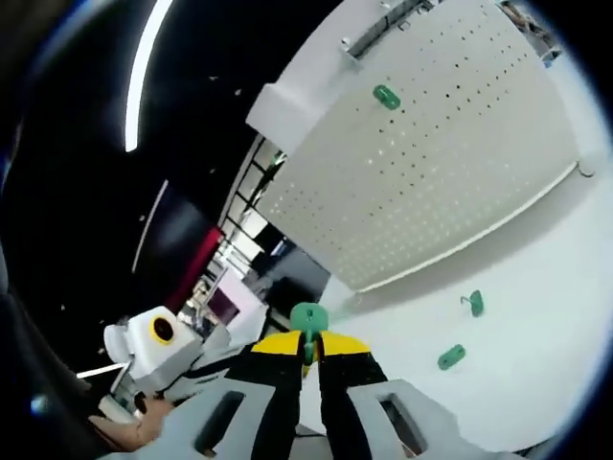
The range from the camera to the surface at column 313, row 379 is 0.42 m.
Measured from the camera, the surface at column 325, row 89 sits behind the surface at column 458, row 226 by 1.91 m.
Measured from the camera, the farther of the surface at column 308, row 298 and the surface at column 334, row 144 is the surface at column 308, row 298.
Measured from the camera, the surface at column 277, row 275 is 2.88 m away.
